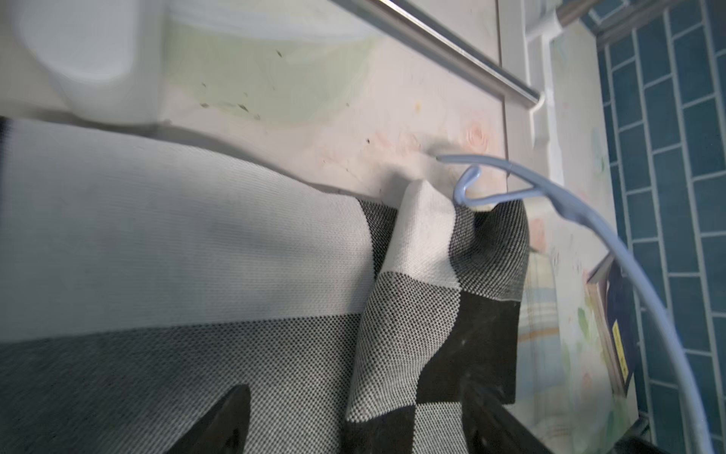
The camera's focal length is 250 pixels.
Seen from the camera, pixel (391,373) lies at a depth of 14 centimeters.
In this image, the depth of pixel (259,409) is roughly 13 centimeters.
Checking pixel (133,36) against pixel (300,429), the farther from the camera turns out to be pixel (300,429).
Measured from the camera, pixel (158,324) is 11 centimeters away.
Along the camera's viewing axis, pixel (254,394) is 13 centimeters out.
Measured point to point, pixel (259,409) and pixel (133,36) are 16 centimeters apart.
